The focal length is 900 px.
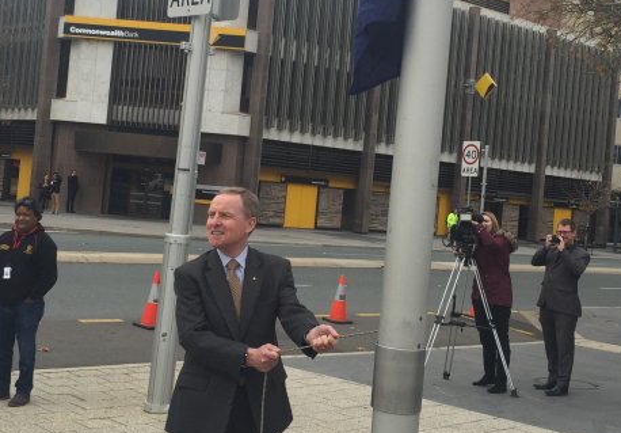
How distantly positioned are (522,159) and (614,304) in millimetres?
30472

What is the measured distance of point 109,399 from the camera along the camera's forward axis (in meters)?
7.60

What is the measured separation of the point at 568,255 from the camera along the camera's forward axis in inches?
374

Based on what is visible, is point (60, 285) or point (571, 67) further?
point (571, 67)

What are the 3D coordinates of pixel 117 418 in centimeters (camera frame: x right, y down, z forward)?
(-147, 154, 694)

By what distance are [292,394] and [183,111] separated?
9.05ft

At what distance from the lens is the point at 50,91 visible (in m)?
39.9

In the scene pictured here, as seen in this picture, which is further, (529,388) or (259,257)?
(529,388)

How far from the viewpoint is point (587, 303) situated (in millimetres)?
20478

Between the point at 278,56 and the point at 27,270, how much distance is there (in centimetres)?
3287

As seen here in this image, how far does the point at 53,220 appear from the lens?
31.4 meters

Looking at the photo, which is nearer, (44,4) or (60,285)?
(60,285)

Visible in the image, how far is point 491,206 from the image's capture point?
50.5 meters

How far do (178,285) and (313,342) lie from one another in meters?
0.68

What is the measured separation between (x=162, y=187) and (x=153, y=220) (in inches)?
84.4

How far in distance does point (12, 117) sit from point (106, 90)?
20.4 feet

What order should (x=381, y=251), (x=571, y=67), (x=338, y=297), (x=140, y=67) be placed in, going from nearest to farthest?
(x=338, y=297) < (x=381, y=251) < (x=140, y=67) < (x=571, y=67)

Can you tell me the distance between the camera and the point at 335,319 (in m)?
13.4

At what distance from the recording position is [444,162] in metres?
45.8

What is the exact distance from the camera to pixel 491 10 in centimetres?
4868

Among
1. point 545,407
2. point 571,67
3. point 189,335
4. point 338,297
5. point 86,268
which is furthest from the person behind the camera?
point 571,67

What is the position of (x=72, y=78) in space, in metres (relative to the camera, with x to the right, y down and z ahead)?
(-10.43, -6.07, 39.46)

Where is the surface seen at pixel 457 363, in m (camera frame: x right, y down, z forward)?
(1.77, 1.76, 10.83)
